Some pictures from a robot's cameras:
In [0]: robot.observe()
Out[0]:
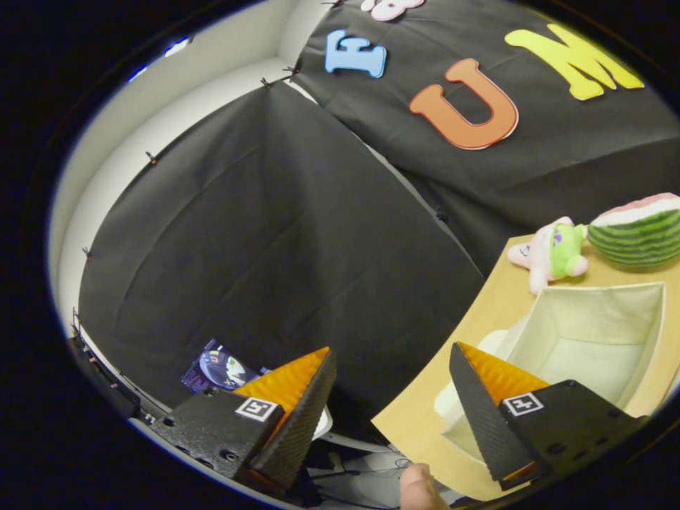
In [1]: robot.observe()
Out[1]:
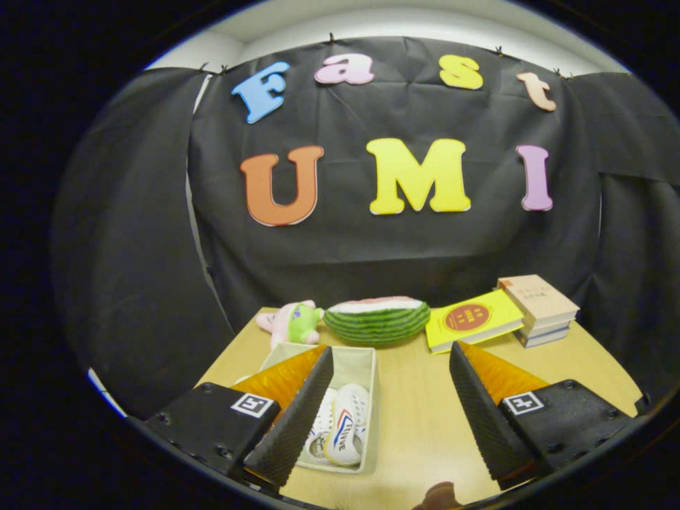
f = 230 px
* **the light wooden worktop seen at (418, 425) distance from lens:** 12 inches
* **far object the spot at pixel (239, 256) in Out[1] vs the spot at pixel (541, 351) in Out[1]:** The spot at pixel (239, 256) in Out[1]
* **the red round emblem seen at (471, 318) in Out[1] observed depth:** 21 inches
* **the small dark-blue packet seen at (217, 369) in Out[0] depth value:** 26 inches
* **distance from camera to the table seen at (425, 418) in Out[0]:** 13 inches
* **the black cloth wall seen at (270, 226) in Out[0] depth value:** 31 inches
